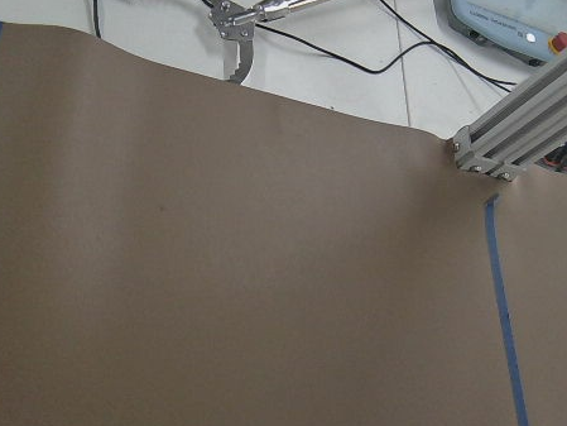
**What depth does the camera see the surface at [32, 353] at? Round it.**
About 13 in

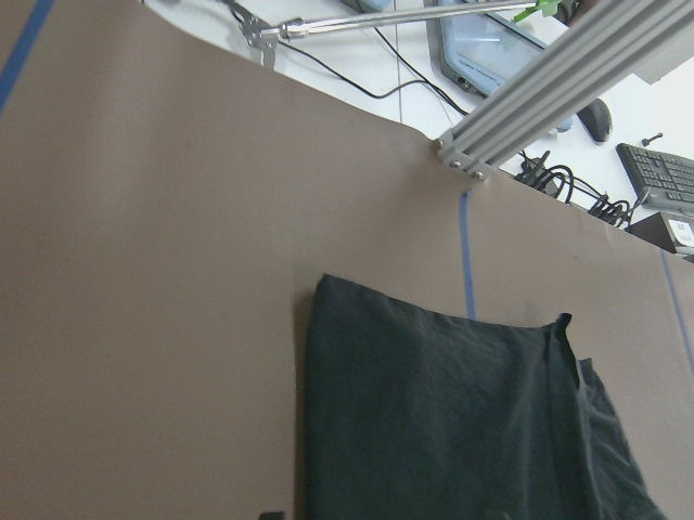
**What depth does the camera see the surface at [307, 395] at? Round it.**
About 14 in

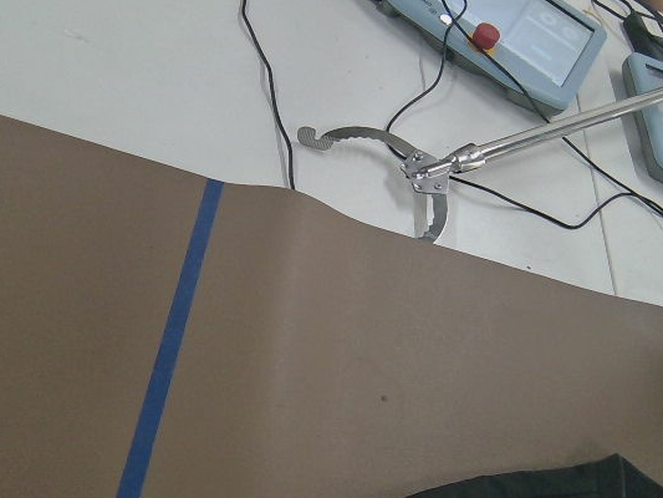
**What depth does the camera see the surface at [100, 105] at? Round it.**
About 20 in

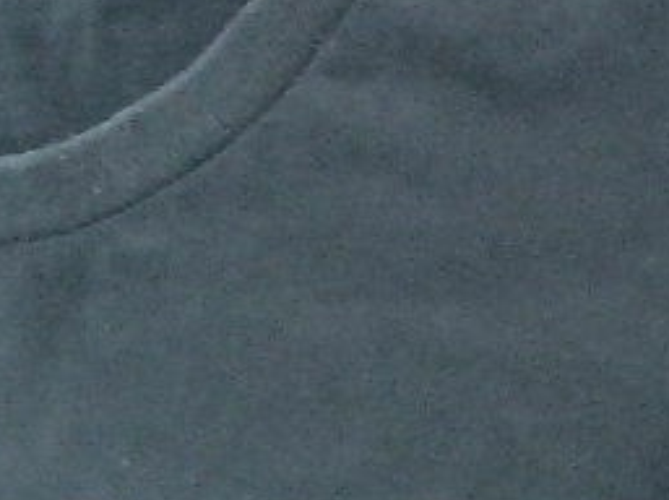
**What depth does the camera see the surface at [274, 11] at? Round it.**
About 8 in

